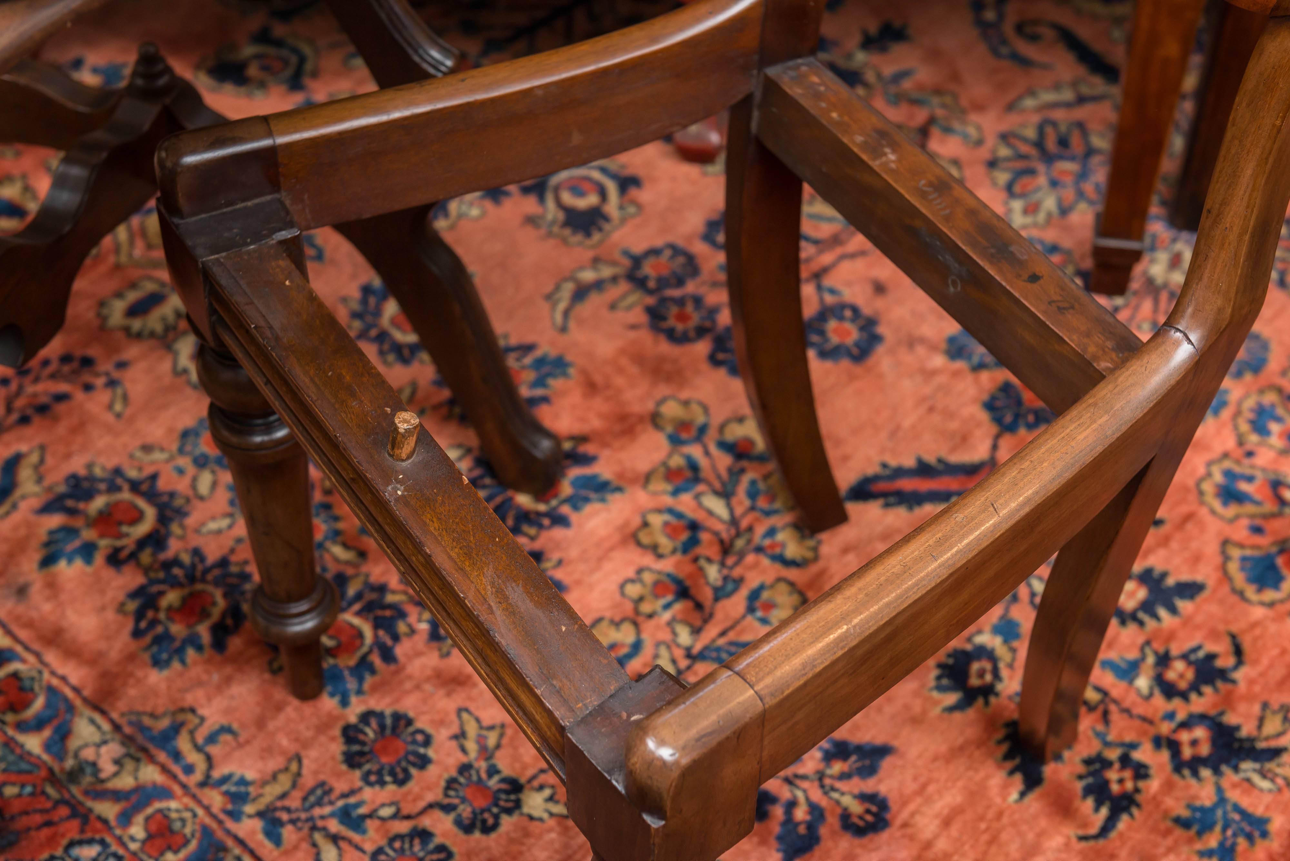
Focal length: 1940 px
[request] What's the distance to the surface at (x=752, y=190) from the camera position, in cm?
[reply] About 130 cm
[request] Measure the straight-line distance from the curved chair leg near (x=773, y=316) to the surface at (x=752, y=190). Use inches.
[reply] About 5 in
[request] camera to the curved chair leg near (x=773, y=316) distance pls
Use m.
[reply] About 1.39 m
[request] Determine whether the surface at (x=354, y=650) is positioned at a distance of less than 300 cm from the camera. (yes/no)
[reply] Yes
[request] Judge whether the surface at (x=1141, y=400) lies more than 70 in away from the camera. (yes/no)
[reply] No
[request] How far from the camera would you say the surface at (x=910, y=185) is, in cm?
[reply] About 116 cm
